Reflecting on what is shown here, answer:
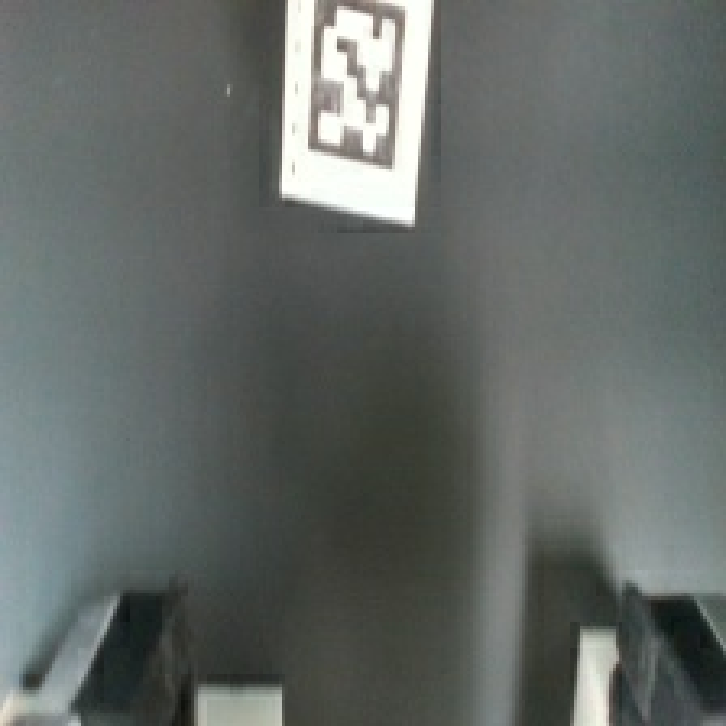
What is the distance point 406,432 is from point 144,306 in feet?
0.264

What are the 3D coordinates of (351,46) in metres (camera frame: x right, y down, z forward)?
(-0.004, -0.037, 0.109)

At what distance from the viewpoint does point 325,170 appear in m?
0.114

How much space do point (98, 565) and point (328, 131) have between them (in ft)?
0.375

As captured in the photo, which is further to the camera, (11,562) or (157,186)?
(11,562)

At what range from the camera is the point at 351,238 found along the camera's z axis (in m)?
0.147

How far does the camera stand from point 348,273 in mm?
149

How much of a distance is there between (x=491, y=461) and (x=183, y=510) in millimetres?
97

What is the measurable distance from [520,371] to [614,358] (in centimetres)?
2.8

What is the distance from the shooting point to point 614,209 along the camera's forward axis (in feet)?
0.483

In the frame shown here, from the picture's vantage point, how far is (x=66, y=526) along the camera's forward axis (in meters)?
0.162

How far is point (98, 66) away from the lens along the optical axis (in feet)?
0.448

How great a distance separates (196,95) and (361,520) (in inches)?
3.38

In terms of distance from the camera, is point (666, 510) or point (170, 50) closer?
point (170, 50)

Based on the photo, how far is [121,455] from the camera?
15.8 cm

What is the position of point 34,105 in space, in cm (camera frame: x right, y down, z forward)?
(-9.0, -3.8, 13.8)

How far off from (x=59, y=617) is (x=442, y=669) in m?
0.127

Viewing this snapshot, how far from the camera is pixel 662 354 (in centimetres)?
15.6

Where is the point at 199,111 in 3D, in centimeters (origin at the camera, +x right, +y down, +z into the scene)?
(-4.6, -3.8, 13.9)

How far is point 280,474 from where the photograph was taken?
160 millimetres
